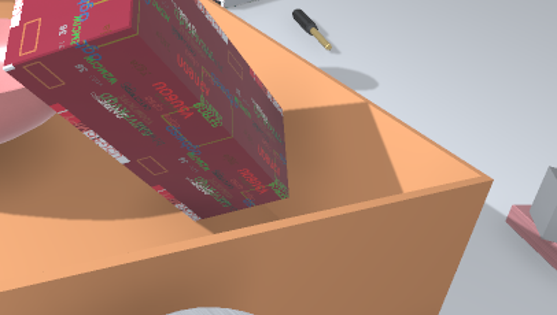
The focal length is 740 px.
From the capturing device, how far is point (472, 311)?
1.669ft

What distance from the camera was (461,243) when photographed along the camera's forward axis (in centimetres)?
42.5

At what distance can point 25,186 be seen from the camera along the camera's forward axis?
50.5 centimetres

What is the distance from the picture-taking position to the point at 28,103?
0.454m

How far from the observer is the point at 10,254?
17.31 inches

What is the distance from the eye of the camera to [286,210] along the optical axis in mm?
543

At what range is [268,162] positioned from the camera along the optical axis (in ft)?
1.555
